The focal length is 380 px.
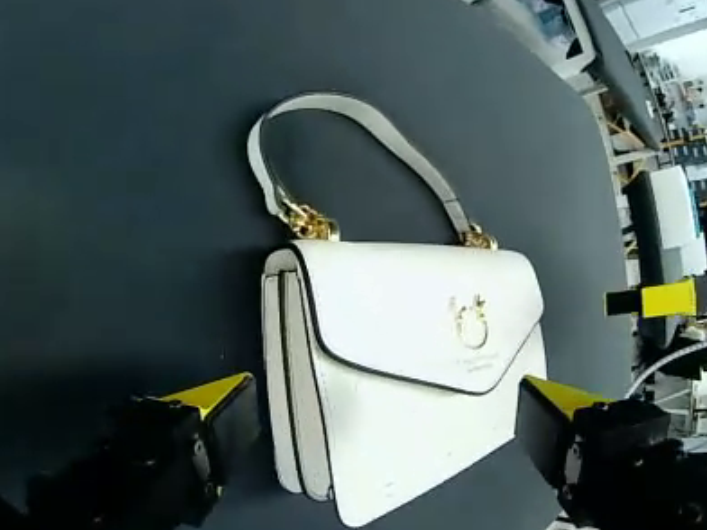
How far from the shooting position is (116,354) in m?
0.15

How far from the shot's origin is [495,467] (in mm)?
302

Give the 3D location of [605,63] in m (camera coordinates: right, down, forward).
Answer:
(0.906, -0.735, 1.027)

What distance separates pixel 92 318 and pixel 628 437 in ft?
0.66

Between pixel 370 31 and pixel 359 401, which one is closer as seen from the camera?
pixel 359 401

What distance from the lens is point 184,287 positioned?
0.580 ft

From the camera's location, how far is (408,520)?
0.24 m

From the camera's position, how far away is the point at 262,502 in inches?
7.08

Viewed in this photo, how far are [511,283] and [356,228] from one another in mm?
114

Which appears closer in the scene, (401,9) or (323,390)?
(323,390)

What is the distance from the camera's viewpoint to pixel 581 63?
1101 millimetres

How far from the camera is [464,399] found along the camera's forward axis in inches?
8.06

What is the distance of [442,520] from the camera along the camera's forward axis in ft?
0.84

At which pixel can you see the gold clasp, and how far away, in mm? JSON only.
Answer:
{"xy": [471, 323], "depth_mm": 213}

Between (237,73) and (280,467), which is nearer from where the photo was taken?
(280,467)

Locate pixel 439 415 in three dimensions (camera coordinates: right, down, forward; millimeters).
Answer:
(45, 81, 191)

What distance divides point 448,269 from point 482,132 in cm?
21.0

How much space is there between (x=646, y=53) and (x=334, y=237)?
5.66m
